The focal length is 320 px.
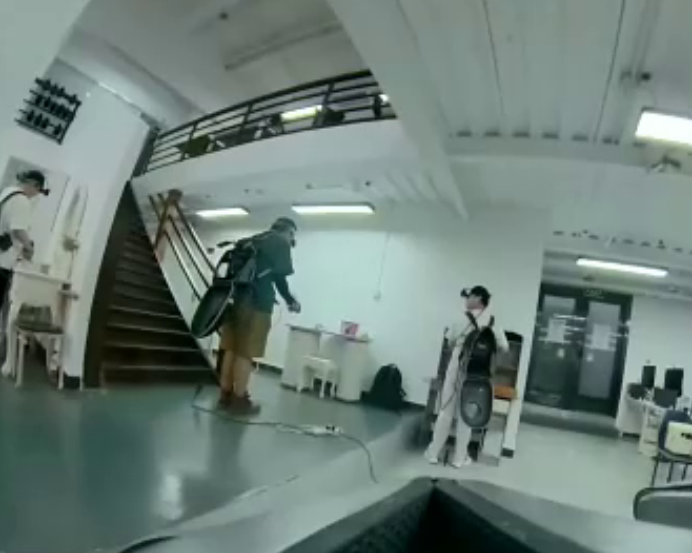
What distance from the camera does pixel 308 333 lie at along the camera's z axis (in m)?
3.696

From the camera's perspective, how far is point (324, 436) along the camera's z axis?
6.837 ft

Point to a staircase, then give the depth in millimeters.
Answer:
(133, 312), 3113 millimeters

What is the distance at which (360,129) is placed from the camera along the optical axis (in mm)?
3082

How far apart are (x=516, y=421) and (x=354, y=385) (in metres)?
1.806

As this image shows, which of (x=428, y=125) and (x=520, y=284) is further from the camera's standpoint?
(x=520, y=284)

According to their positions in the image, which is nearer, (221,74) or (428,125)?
(428,125)

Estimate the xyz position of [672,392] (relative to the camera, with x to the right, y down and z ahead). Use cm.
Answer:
(386.2, 128.5, 237.1)

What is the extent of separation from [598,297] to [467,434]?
4.293 m

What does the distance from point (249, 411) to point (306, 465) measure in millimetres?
1003

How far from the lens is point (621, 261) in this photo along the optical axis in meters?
2.988

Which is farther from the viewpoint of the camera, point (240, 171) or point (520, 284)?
point (240, 171)

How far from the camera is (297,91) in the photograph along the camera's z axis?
3982 millimetres

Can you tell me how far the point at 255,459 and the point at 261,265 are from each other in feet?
4.736

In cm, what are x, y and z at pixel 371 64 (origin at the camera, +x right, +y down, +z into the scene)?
(9.9, -128.4, 179.4)

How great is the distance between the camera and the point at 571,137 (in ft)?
6.707

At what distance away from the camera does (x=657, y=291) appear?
383.9cm

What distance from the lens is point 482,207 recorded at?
3.598 m
